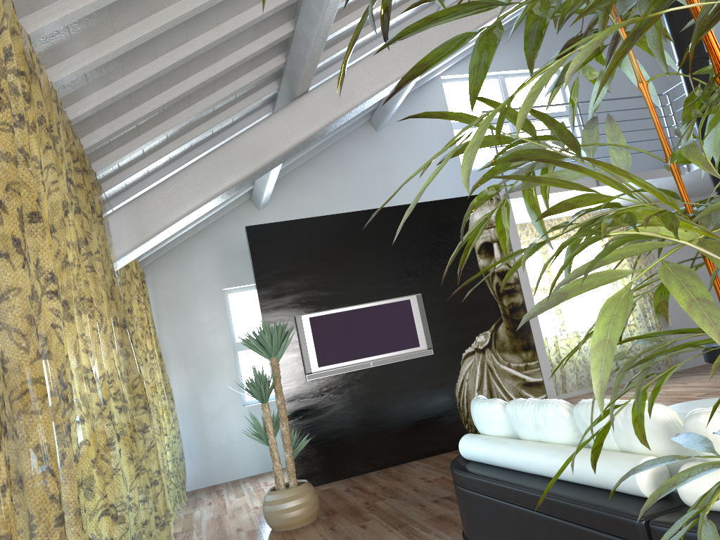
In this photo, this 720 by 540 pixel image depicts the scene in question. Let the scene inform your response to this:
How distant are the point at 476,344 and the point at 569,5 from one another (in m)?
5.98

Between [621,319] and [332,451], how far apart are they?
570cm

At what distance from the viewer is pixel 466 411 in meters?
6.43

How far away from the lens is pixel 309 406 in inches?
238

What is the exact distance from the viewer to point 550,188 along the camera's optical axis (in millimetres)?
7153

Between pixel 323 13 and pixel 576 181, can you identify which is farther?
pixel 576 181

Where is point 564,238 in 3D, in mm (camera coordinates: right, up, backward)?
(4761, 743, -14485)

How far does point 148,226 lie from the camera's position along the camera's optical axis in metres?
4.42

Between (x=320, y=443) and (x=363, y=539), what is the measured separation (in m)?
2.15

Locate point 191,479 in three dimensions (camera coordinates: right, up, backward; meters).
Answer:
(-1.95, -2.42, -7.22)

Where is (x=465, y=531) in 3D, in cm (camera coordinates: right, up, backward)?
(50, -125, -297)

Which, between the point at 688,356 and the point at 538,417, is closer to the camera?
the point at 538,417

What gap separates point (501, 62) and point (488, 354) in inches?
192

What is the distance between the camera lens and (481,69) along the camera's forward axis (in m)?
0.92

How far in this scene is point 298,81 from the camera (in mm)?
4671

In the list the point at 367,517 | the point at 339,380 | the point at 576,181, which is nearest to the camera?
the point at 367,517

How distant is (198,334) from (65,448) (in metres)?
4.17

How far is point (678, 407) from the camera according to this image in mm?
4162

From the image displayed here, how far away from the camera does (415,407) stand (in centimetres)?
630

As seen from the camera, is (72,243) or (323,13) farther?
(72,243)

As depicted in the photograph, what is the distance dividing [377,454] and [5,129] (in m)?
9.62

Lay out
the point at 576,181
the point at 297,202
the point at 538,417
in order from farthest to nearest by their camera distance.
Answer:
the point at 297,202 > the point at 576,181 > the point at 538,417

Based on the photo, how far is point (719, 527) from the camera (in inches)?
62.3
